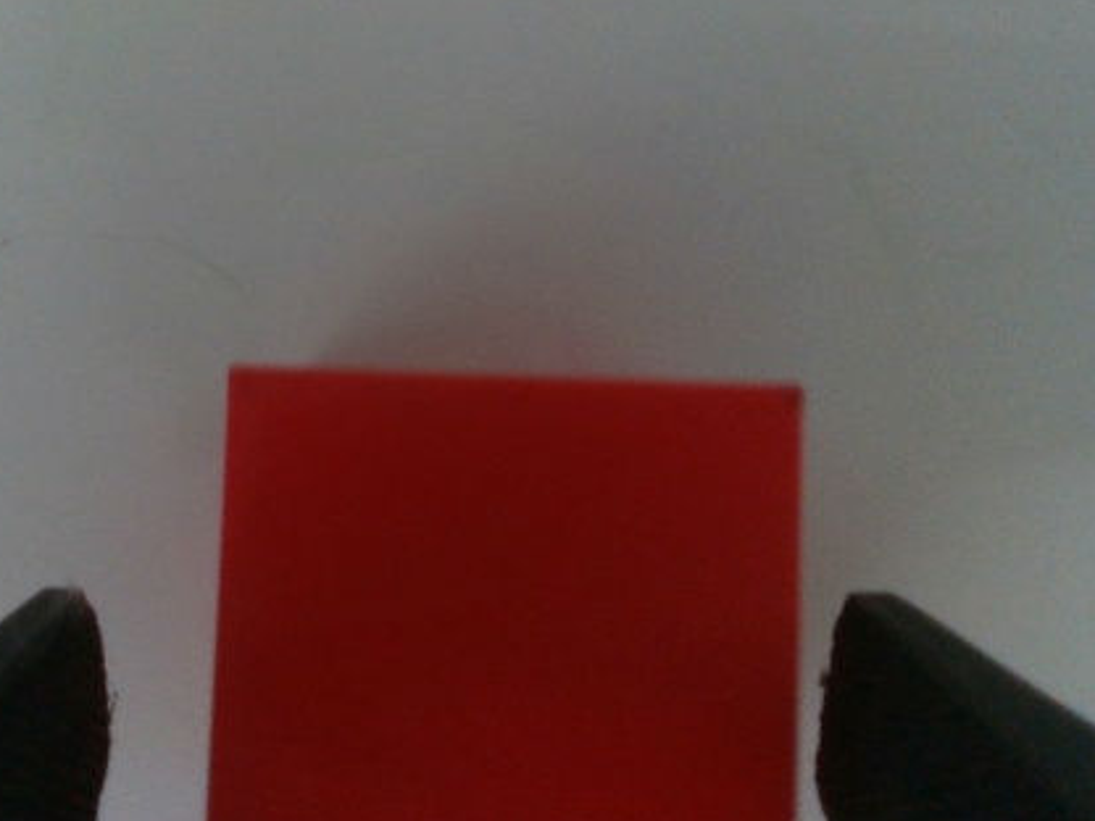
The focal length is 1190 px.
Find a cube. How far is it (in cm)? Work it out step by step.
Pixel: (511, 596)
Edges: (219, 598), (798, 615)
Span in the image = √((798 − 219)² + (615 − 598)²) = 579 px
Actual span ≈ 5.2 cm
Depth = focal length × actual span / span in the image = 1190 × 5.2 / 579 = 10.7 cm
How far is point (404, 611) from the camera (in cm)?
10.7
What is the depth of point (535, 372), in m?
0.156
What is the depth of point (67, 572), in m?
0.156
